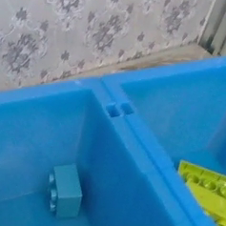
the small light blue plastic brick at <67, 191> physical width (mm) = 26
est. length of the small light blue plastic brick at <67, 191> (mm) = 44
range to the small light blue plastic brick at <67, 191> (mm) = 297
